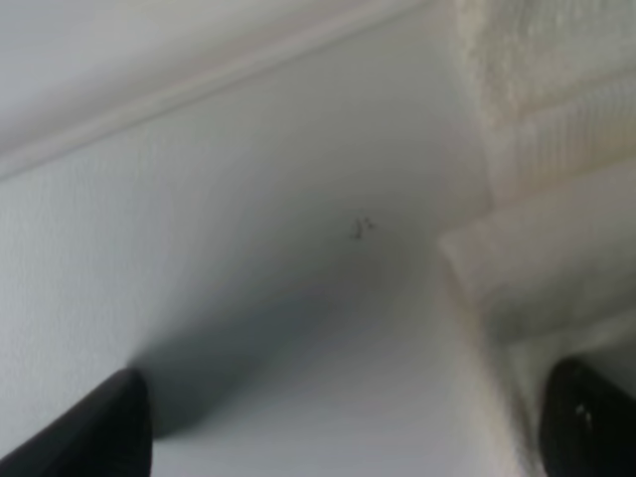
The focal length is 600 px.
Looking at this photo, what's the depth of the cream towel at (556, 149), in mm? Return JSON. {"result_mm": 102}
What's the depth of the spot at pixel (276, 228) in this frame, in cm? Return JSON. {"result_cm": 10.7}
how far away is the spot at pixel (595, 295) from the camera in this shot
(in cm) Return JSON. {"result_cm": 10.5}
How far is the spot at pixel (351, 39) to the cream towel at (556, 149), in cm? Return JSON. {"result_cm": 3.9}
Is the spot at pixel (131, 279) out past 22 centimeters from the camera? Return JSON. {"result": false}
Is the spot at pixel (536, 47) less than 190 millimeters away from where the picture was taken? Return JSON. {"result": true}
